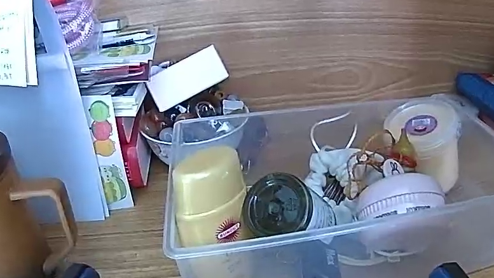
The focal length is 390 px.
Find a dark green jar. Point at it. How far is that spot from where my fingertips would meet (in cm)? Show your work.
Where the fingertips would meet: at (264, 258), depth ≈ 13.1 cm
Dark green jar: at (282, 206), depth ≈ 21.3 cm
Forward = object depth - fingertip depth = 21.3 - 13.1 = 8.2 cm
Right of the fingertips ≈ 1.0 cm
Down from the fingertips ≈ -0.7 cm
Straight-line distance = √(forward² + right² + down²) = √(8.2² + 1.0² + (-0.7)²) = 8.3 cm
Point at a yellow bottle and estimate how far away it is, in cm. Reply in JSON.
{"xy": [212, 203], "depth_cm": 20.6}
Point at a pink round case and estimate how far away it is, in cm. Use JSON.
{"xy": [400, 196], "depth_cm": 22.6}
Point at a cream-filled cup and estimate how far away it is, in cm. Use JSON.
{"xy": [425, 142], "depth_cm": 29.0}
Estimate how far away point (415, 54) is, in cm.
44.8
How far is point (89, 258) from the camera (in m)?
0.285
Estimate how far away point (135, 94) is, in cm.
31.8
